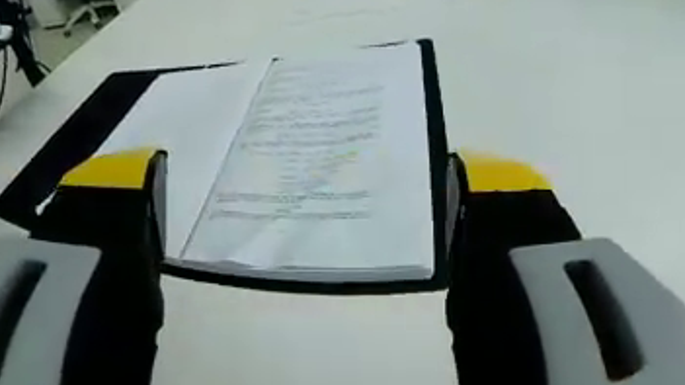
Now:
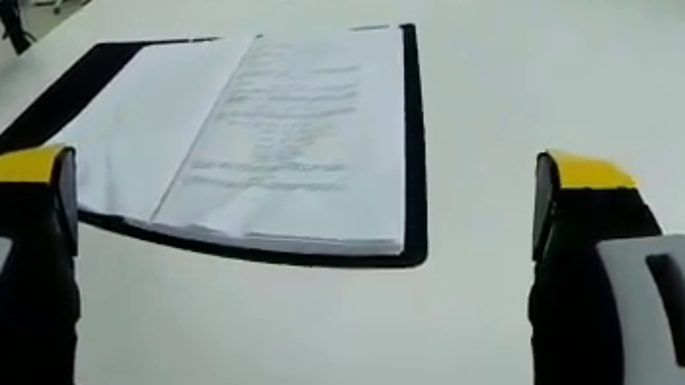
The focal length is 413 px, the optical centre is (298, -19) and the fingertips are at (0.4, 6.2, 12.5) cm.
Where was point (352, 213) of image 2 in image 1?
[380, 240]
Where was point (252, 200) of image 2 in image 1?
[280, 231]
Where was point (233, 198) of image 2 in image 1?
[260, 230]
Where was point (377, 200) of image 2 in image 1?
[404, 225]
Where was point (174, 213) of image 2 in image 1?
[203, 249]
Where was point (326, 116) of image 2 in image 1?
[349, 141]
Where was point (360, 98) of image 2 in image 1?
[382, 121]
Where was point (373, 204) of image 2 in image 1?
[401, 229]
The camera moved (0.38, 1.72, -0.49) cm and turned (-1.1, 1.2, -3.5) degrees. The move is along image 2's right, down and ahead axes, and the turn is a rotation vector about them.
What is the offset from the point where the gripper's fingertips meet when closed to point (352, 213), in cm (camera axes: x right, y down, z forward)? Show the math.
Same point in image 1: (380, 240)
Lens distortion: too large to triangulate
Depth by eye ≈ 24.2 cm
Right of the camera ≈ 3.6 cm
Down from the camera ≈ 15.5 cm
Offset = (right, down, depth) - fingertips = (3.6, 15.5, 24.2) - (0.4, 6.2, 12.5) = (3.2, 9.3, 11.7) cm
Between the fingers? no
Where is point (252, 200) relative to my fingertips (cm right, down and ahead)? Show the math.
Same point in image 1: (280, 231)
Lens distortion: too large to triangulate
Depth by eye ≈ 26.9 cm
Right of the camera ≈ -3.3 cm
Down from the camera ≈ 15.9 cm
Offset = (right, down, depth) - fingertips = (-3.3, 15.9, 26.9) - (0.4, 6.2, 12.5) = (-3.7, 9.7, 14.4) cm
Between the fingers? no
